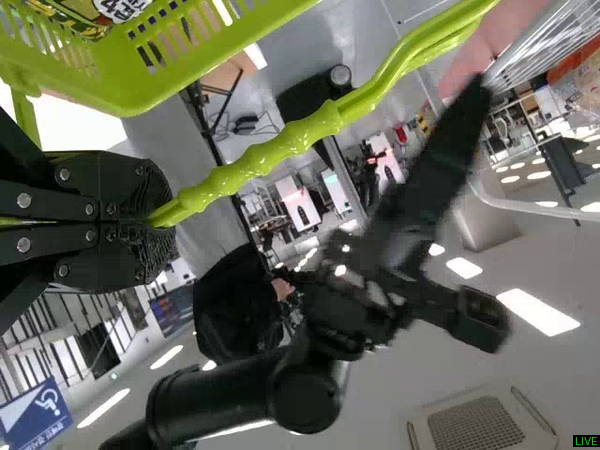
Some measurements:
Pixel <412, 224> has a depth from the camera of 11 inches.
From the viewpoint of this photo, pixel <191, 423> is 17 inches away.
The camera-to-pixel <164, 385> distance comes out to 18 inches.
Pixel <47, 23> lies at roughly 12 inches from the camera.
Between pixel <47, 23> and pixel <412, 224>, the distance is 14 inches.
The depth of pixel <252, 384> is 16 inches.
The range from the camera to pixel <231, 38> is 14 inches.
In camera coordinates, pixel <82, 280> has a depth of 7 inches.
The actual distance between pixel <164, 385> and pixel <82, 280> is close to 13 inches.
